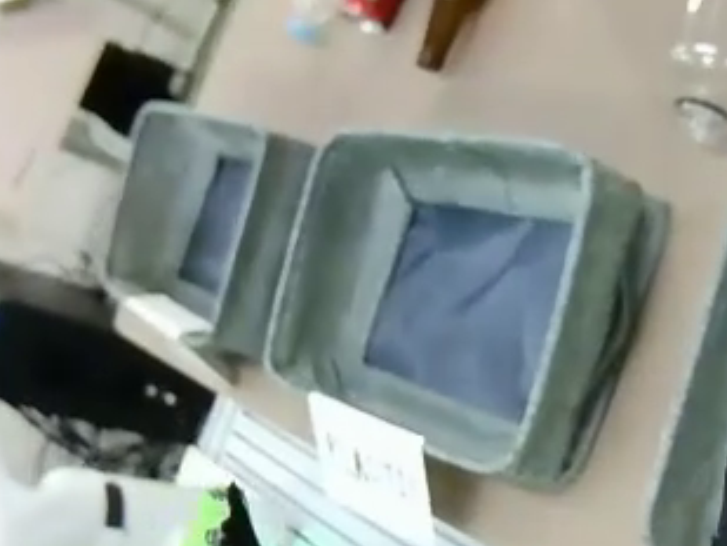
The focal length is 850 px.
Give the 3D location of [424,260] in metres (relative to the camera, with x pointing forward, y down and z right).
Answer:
(0.744, -0.011, 0.053)

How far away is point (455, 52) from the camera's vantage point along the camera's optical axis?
2.638 feet

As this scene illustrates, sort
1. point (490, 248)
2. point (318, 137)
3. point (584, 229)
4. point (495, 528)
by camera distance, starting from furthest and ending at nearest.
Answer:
point (318, 137) > point (490, 248) > point (495, 528) > point (584, 229)

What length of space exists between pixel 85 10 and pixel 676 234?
190.2 centimetres

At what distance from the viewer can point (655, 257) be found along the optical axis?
58.2cm

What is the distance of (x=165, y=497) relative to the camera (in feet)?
3.204

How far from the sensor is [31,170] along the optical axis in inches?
75.75

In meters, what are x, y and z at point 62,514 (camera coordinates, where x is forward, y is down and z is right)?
(0.862, 0.255, -0.329)

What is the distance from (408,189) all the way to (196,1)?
103.05 inches

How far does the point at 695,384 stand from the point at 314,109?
23.72 inches

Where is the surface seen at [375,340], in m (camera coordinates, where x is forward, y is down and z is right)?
(0.756, 0.059, 0.010)

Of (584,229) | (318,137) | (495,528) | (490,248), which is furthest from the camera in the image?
(318,137)

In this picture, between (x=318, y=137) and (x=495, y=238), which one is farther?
(x=318, y=137)

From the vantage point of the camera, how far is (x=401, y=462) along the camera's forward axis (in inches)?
23.71

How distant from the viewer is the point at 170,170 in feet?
3.332

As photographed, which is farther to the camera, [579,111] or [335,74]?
[335,74]

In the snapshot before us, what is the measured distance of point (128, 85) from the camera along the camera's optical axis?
2.412m

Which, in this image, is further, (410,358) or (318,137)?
(318,137)

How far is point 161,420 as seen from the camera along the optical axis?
208.6 centimetres

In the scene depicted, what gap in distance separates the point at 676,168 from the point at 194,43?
2695 mm

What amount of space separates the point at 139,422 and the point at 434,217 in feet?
4.969

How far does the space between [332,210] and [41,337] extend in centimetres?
137.5

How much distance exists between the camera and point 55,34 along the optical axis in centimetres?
216.4
